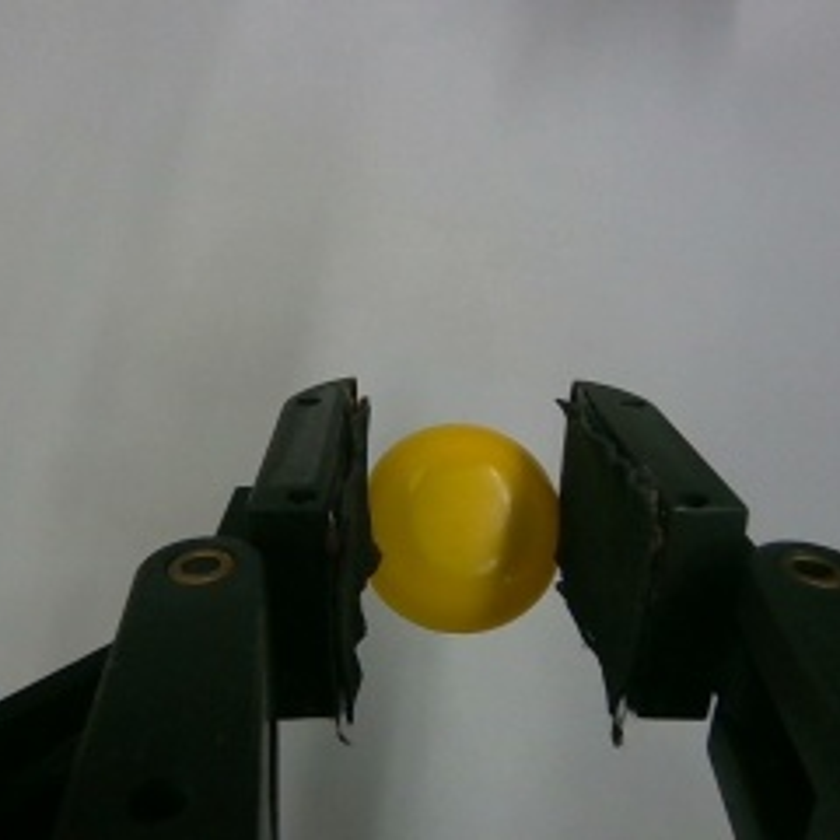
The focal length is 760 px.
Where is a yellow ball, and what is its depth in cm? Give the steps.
Location: (460, 484)
Edges: (463, 425), (463, 631)
Size in pixels = 631 − 425 = 206 px
Real size ≈ 2.4 cm
Depth = focal length × real size / size in pixels = 760 × 2.4 / 206 = 8.9 cm
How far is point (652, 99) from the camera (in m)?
0.231
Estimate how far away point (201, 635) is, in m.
0.061
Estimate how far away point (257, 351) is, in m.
0.208
